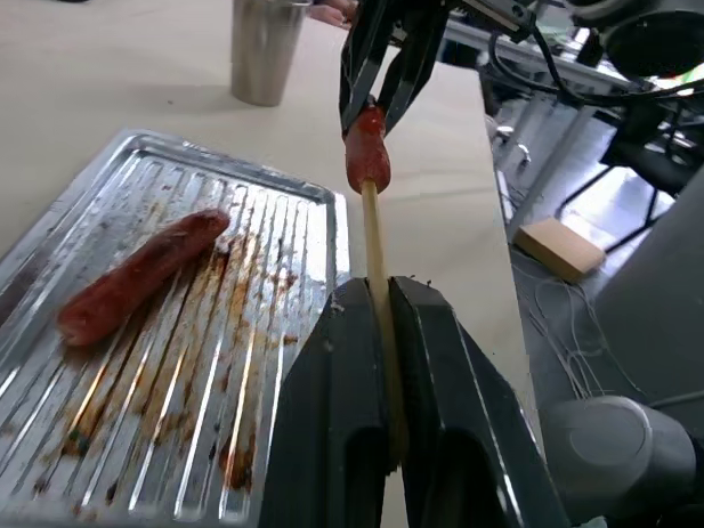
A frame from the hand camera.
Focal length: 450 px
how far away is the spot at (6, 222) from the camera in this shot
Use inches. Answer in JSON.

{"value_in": 7.8}

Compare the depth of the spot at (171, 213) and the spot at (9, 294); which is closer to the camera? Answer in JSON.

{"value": "spot at (9, 294)"}

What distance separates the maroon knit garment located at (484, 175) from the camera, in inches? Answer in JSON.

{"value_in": null}

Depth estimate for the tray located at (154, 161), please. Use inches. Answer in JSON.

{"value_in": 10.4}

